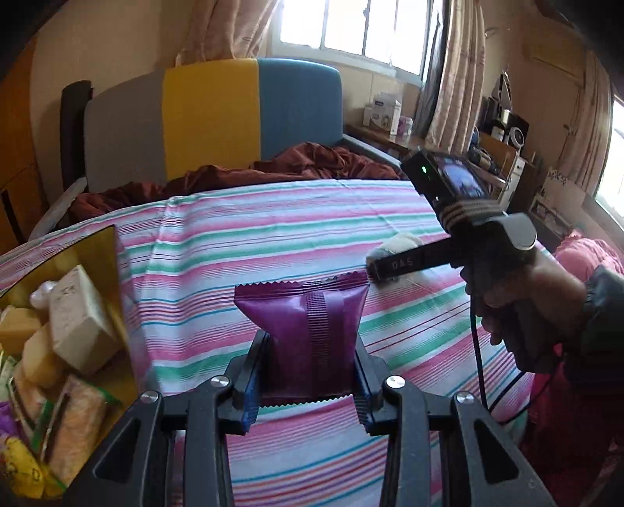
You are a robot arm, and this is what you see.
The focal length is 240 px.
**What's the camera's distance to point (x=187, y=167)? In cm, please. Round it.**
77

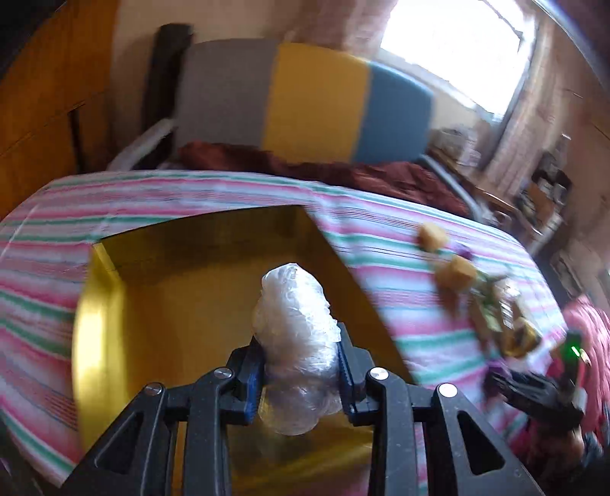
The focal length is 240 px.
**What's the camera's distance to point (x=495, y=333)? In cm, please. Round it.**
29

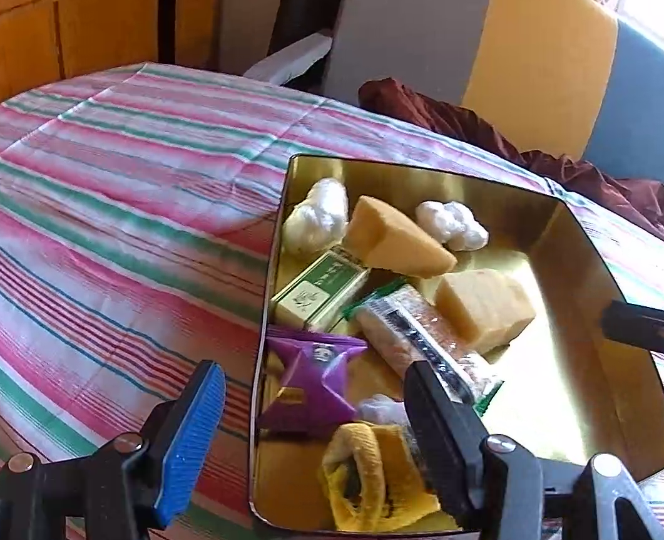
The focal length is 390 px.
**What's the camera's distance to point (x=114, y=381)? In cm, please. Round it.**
20

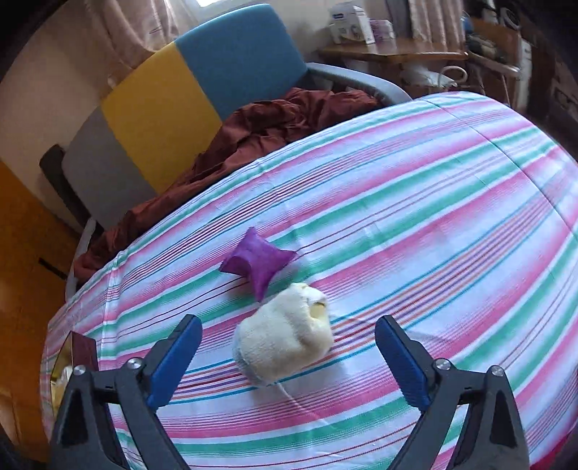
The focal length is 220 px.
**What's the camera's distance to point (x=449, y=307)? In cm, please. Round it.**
14

